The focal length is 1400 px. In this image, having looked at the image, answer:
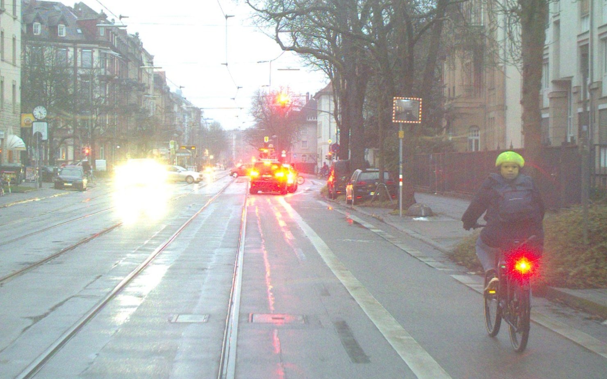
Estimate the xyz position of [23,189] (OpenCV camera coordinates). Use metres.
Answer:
(-13.67, 0.01, 68.11)

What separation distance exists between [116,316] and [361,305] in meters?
2.97

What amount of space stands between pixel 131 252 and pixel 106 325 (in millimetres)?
10562

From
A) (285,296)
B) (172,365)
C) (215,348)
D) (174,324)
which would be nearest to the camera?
(172,365)

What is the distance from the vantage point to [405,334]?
13.2 metres

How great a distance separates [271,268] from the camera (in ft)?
66.6

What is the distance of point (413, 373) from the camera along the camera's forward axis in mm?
10577

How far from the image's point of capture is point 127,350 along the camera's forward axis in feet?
37.6

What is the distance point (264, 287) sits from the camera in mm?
17500

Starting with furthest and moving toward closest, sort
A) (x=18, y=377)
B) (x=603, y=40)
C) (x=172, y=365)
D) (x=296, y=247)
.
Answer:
(x=603, y=40) → (x=296, y=247) → (x=172, y=365) → (x=18, y=377)

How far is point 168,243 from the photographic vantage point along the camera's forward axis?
26.3 m

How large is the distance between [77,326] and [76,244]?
13.1 m

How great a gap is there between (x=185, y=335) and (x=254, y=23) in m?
50.2

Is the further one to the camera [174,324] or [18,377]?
[174,324]

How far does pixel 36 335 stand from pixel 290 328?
235 centimetres

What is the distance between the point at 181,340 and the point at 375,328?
6.99 ft

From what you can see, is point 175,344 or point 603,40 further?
point 603,40

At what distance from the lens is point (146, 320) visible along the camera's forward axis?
1356 cm

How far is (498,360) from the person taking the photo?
1149cm

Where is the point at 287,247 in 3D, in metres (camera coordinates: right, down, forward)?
(-0.29, 1.05, 25.56)

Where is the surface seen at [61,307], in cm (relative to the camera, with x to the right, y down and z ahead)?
(-256, 124, 1479)

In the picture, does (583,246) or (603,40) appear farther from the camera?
(603,40)

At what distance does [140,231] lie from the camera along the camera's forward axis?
30597 millimetres
